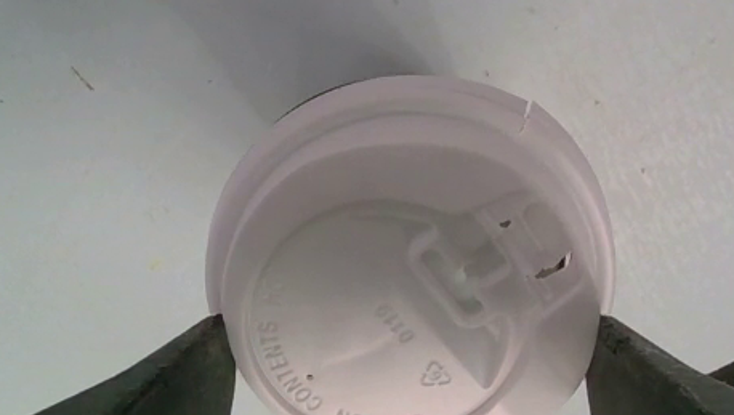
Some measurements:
How much distance separates the camera from the spot at (x=98, y=167)? I need it in mm. Digits only.
269
At what distance from the camera does the spot at (x=133, y=151) appear? I need it in mm. Digits only.
266
Find out if the spot at (x=725, y=88) is farther than 100 millimetres from the camera
(yes/no)
yes
From this vantage point, how far off is the spot at (x=188, y=18)? I need it in mm. Digits only.
251
Tell me how far into the scene the spot at (x=446, y=406) sits, measured from the camera. I need it in mm. Digits only.
147
